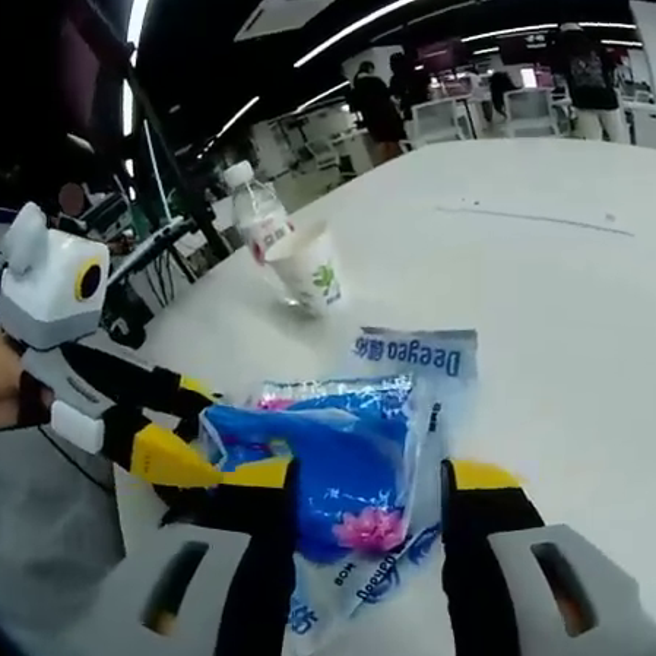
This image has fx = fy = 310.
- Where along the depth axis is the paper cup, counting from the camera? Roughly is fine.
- 27cm
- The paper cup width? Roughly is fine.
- 6cm
